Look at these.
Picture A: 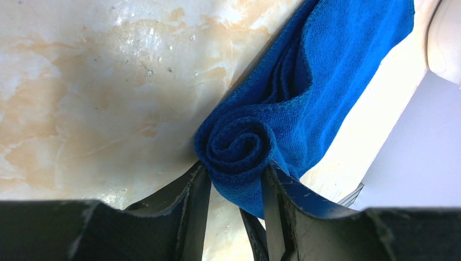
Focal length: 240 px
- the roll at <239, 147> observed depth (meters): 0.133
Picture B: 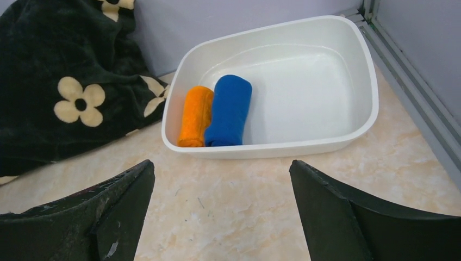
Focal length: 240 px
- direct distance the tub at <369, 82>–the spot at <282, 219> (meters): 0.247
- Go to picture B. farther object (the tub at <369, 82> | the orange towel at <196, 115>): orange towel
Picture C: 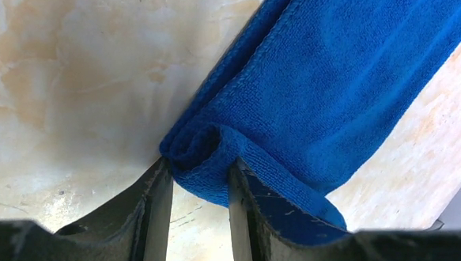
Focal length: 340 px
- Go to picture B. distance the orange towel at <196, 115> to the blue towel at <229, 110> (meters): 0.067
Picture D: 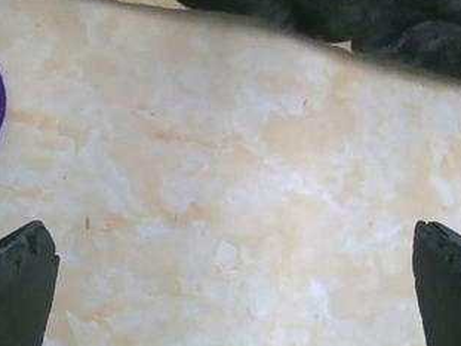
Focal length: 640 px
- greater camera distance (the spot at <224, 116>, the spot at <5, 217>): spot at <224, 116>
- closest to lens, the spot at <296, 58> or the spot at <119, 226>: spot at <119, 226>
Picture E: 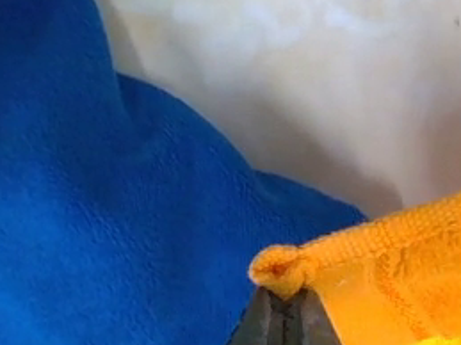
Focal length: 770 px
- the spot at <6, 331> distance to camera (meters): 0.203
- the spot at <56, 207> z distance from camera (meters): 0.186
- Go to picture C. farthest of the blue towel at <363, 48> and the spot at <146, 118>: blue towel at <363, 48>
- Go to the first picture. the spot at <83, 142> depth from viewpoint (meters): 0.093
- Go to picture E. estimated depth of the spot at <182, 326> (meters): 0.196
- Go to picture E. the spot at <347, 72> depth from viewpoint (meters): 0.234
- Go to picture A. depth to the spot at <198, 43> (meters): 0.108
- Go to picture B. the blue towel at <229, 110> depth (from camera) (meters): 0.424
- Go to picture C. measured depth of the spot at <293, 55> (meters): 0.155
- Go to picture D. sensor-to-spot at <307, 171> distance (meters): 0.454
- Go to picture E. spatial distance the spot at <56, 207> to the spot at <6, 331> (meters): 0.041
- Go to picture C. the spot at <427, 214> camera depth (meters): 0.616
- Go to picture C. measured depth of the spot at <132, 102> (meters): 0.123
